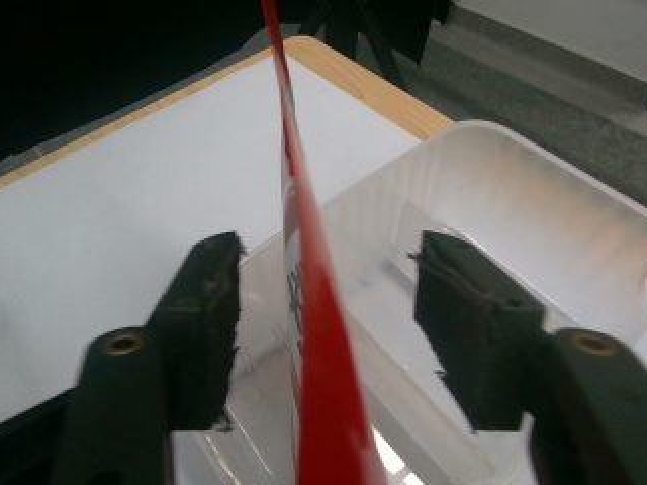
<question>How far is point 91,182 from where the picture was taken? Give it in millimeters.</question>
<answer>363 mm</answer>
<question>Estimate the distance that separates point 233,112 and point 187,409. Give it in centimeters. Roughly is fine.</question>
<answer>38 cm</answer>
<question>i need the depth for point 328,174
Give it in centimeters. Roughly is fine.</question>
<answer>37 cm</answer>
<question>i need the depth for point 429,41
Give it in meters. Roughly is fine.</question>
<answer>1.69 m</answer>
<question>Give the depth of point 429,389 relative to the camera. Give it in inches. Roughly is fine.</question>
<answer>11 in</answer>
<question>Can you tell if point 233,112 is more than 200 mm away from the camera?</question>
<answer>Yes</answer>
